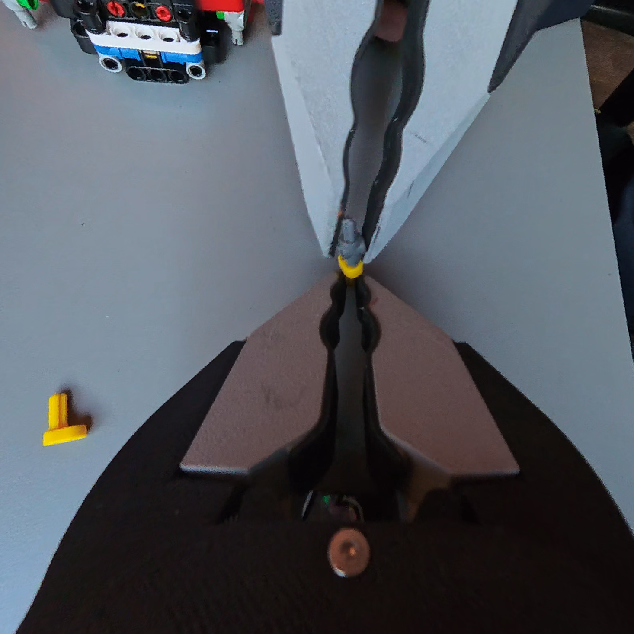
Estimate the distance between the camera and the half-built brick model at x=139, y=7. [centimeters] Format: JSON Answer: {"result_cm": 13.8}
Tell me how far into the scene pixel x=247, y=293 sits, measured from the camera. [centimeters] Format: JSON Answer: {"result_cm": 14.8}
Depth reading at the spare yellow pin at x=63, y=422, in centimeters? Format: JSON Answer: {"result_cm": 12.8}
Checking: how far is pixel x=291, y=233 from pixel x=247, y=293, in centimeters? Format: JSON Answer: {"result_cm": 3.3}
How far is the little grey connector at x=350, y=244 from me, looking through this camera, in centimeters? Format: JSON Answer: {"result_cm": 11.7}
What's the depth to the grey worktop at x=162, y=209, in centimeters? Format: JSON Answer: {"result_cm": 14.9}
Give the depth of pixel x=48, y=530 relative to the camera. [centimeters] Format: JSON Answer: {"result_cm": 12.5}
From this vantage point, how far off is pixel x=317, y=118, in centimeters? Format: JSON Answer: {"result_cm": 9.9}
